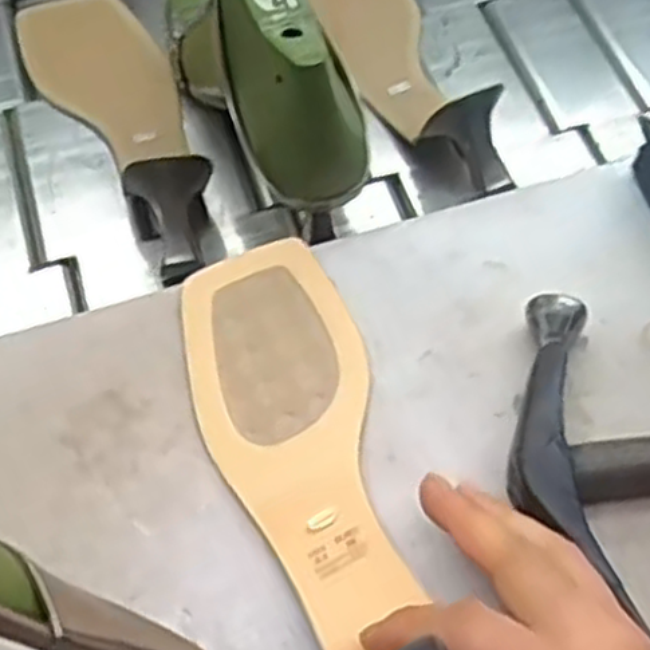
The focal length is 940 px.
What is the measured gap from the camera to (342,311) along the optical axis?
1.461ft

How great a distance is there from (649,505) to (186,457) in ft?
0.660

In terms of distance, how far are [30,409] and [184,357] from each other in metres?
0.070

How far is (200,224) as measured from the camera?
56.0 cm

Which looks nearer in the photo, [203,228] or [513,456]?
[513,456]

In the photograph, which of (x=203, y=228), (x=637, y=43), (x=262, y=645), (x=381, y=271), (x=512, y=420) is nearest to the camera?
(x=262, y=645)

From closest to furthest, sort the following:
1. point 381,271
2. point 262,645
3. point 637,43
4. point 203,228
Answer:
point 262,645 → point 381,271 → point 203,228 → point 637,43

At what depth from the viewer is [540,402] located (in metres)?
0.401

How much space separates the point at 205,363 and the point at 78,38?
0.298 m

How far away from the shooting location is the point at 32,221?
553 mm

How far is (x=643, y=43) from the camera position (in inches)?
24.44

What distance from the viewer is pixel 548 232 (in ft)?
1.547

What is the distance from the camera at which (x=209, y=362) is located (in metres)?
0.432

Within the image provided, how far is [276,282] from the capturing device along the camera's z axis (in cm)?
45.3

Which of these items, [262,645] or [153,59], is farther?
[153,59]

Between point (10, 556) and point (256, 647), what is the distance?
132mm

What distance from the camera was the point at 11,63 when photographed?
61.7cm

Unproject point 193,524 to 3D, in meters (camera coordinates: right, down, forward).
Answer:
(-0.054, 0.083, 0.394)

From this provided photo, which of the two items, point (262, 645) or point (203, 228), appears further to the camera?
point (203, 228)

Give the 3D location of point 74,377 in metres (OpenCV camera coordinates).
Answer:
(-0.112, 0.024, 0.430)

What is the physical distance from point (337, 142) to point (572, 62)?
24.9 centimetres

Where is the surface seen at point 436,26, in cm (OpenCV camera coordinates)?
(7.5, -20.1, 63.1)

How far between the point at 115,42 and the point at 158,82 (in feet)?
0.156
